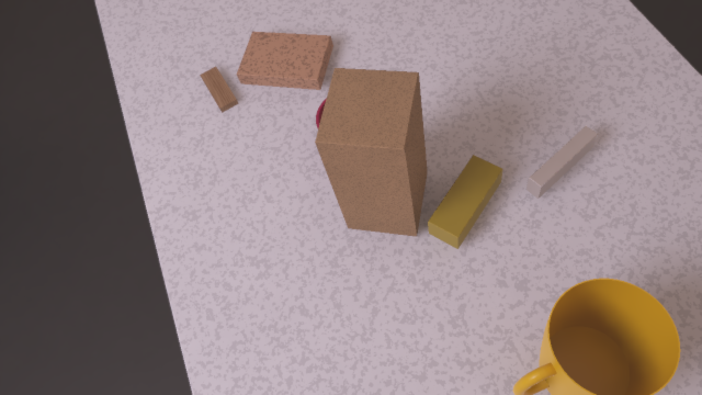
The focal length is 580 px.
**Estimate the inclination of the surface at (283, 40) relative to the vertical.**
90 degrees.

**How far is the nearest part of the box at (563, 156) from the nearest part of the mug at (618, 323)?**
139 mm.

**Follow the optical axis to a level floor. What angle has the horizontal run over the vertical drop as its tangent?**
29 degrees.

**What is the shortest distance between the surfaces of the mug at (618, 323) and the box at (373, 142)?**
161 mm.

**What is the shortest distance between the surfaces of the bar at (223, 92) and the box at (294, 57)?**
16 mm.

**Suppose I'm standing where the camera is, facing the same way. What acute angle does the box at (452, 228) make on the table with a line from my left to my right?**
55 degrees.

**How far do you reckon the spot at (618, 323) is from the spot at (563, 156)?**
187 mm.

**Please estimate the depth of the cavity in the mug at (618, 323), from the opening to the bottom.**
113 mm.

